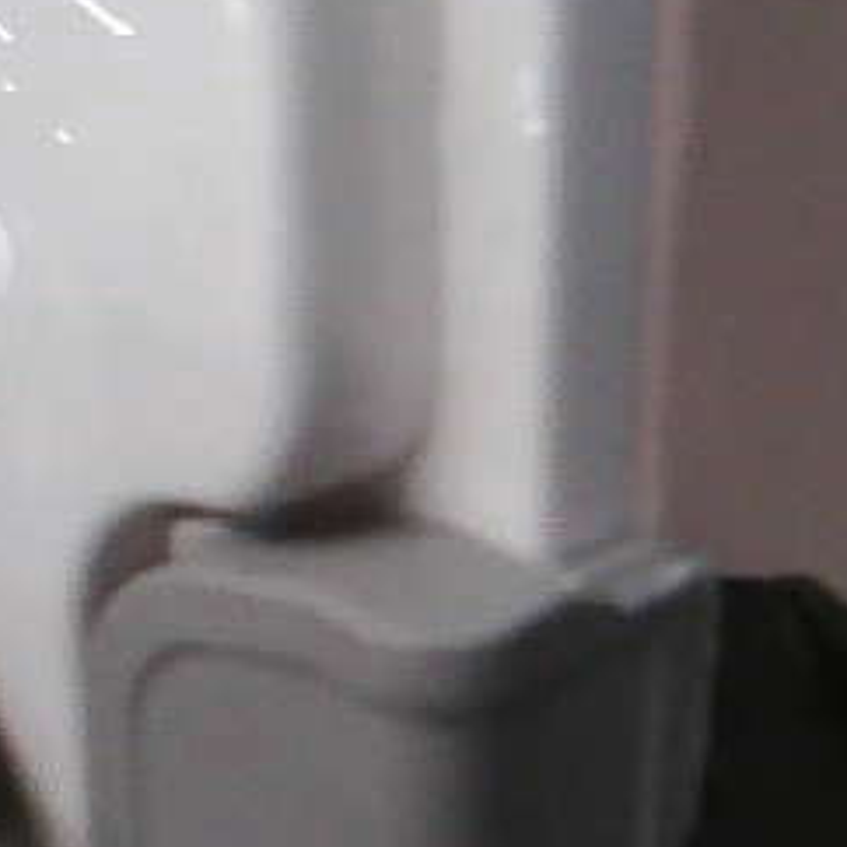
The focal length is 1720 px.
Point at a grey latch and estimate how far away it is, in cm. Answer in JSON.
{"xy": [404, 757], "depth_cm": 7.8}
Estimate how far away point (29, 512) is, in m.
0.100
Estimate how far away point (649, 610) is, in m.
0.083
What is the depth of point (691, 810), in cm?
8.8
